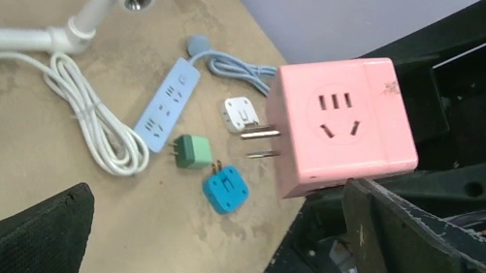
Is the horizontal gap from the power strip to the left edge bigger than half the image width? no
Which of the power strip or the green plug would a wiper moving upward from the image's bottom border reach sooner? the green plug
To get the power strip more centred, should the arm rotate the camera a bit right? no
